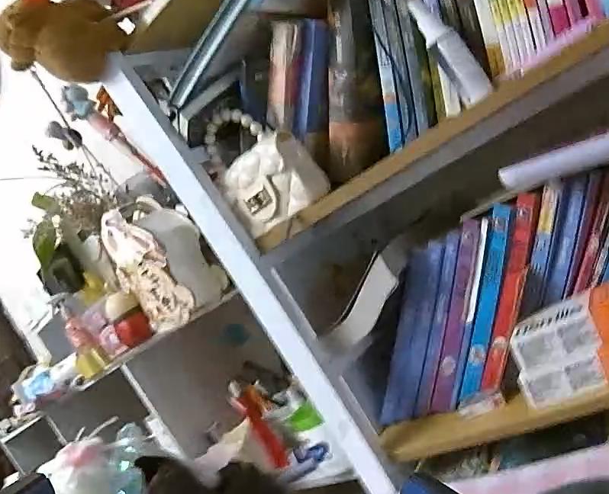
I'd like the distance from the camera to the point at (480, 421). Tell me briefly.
The range from the camera to the point at (480, 421) is 57.0 cm.

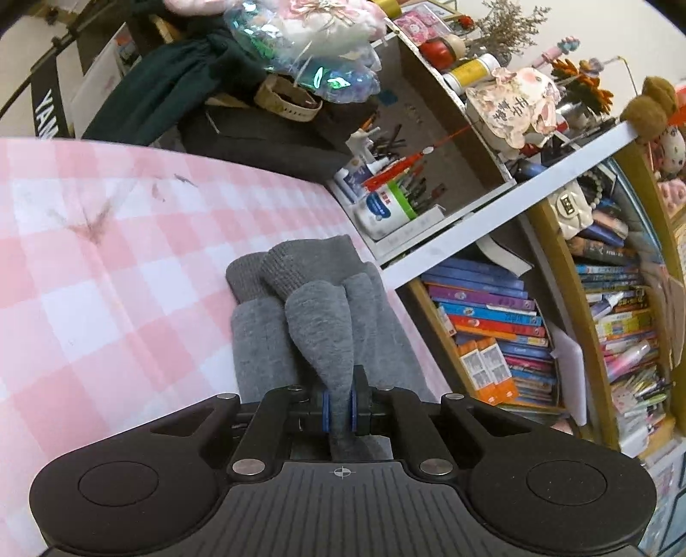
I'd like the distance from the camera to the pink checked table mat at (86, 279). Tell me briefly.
The range from the camera to the pink checked table mat at (86, 279) is 9.0 cm.

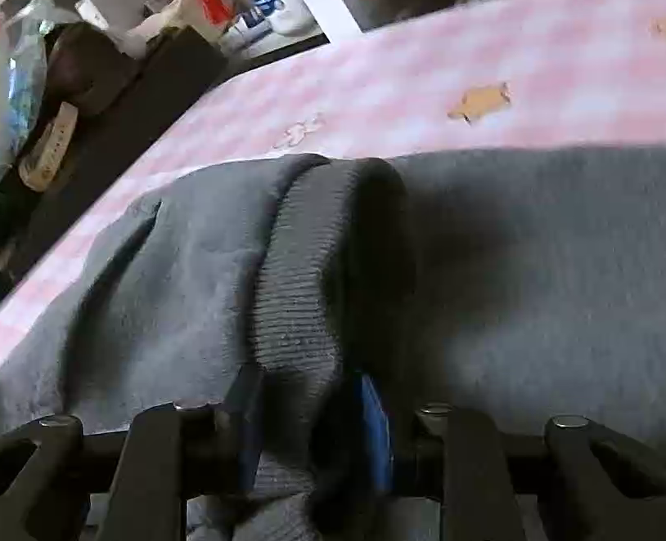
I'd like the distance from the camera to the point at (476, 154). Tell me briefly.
The range from the camera to the point at (476, 154) is 19.5 cm.

